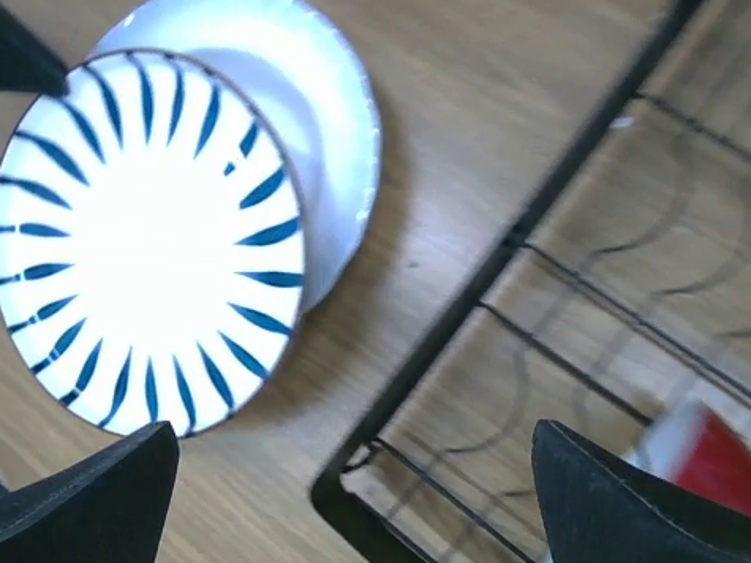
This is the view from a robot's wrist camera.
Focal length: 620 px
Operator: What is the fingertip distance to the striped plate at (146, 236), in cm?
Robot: roughly 23.7 centimetres
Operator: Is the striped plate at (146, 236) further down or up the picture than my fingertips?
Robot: up
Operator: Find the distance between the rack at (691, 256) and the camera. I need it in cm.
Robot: roughly 30.9 centimetres
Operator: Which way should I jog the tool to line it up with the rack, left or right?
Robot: right
